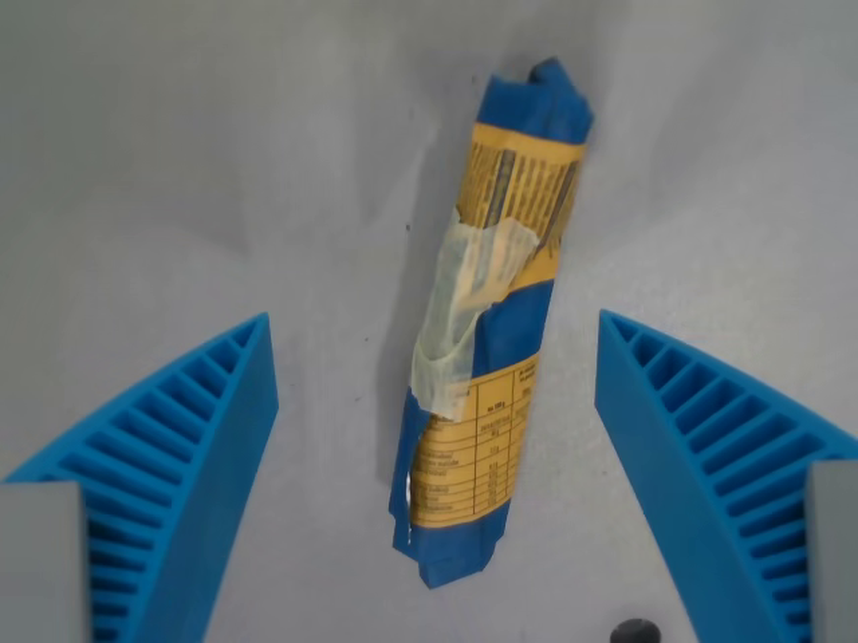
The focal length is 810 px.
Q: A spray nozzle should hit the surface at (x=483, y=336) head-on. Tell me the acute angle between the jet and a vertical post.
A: ~34°
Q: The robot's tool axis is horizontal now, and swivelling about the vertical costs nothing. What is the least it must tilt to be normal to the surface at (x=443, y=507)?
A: ~81°
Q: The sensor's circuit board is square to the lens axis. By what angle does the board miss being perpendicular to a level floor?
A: ~69°
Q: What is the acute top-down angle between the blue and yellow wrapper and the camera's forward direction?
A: ~8°
